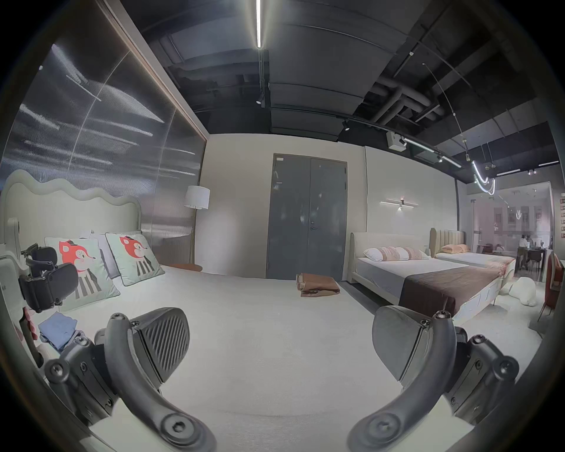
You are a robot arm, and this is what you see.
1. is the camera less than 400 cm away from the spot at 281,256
yes
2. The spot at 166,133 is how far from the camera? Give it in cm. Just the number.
163
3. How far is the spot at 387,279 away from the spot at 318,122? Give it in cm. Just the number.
265
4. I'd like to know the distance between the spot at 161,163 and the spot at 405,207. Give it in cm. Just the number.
449
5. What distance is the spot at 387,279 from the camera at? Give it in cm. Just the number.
176
